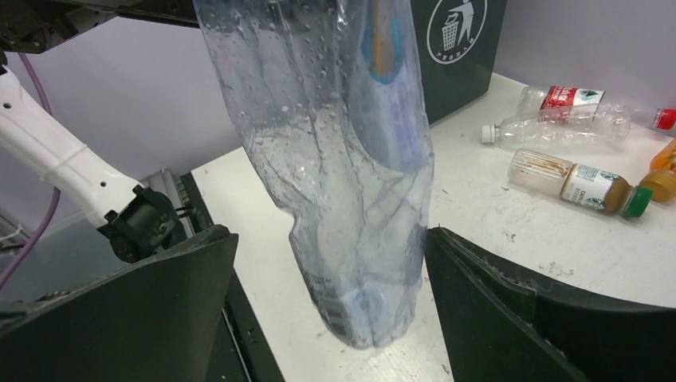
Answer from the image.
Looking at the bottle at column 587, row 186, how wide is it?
Around 5.2 cm, I'd say.

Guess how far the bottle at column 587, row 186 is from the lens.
It's 46.3 cm away.

